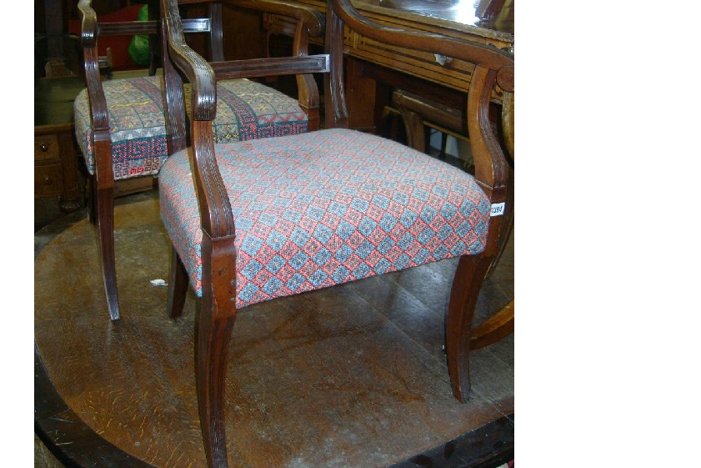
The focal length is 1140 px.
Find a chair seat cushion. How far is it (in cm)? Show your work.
Position in the image: (325, 211)
Opposite edges: (162, 216), (489, 208)
Size in the image = √((489 - 162)² + (216 - 208)²) = 327 px
True size ≈ 54.2 cm
Distance from the camera = focal length · true size / size in the image = 1140 · 54.2 / 327 = 189.0 cm
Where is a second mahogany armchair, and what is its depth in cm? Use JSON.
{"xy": [137, 100], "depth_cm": 249.2}
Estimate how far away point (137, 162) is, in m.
2.399
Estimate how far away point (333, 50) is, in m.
2.245
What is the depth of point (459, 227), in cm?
193.5
